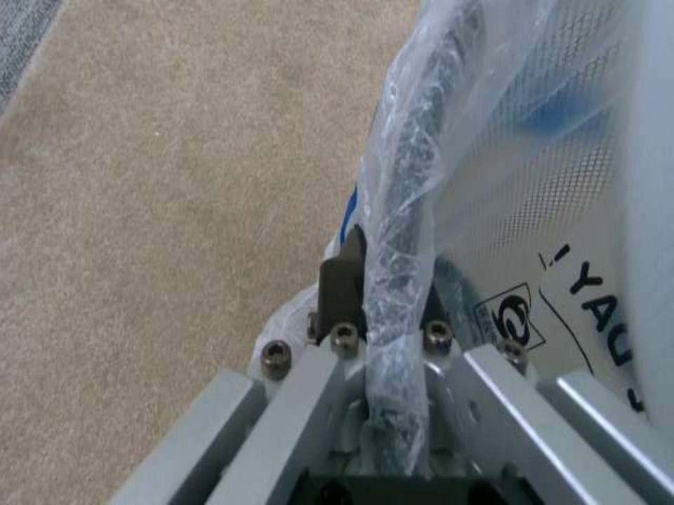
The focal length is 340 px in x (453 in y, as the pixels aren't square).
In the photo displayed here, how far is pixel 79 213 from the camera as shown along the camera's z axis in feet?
1.135

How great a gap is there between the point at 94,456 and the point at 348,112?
0.397m

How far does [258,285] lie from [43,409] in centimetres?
20.4

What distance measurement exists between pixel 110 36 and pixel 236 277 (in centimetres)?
28.0

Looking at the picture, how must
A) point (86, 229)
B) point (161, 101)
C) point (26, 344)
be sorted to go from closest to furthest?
point (26, 344) < point (86, 229) < point (161, 101)

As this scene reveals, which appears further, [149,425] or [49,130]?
[49,130]

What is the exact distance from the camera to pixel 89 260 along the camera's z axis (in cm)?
33.6

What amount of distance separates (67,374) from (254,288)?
177 millimetres

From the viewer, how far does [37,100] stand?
368 millimetres

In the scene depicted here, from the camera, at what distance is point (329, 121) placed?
450mm

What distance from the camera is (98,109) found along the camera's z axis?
381 millimetres

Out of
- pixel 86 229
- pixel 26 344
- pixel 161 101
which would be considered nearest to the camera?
pixel 26 344

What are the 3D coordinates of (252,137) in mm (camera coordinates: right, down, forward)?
(-104, -108, 417)

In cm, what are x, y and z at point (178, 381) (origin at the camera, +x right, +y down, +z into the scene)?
(-15.3, 9.1, 32.5)

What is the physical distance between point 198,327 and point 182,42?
0.280m

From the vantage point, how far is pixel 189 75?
0.420 metres

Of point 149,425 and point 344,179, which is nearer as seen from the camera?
point 149,425

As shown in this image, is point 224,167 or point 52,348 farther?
point 224,167

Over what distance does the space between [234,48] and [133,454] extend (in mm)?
373

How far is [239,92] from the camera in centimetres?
43.1

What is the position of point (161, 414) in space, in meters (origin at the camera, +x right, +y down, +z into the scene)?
(-0.164, 0.112, 0.314)

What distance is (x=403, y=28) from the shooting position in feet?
1.747

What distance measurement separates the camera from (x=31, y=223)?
0.333m
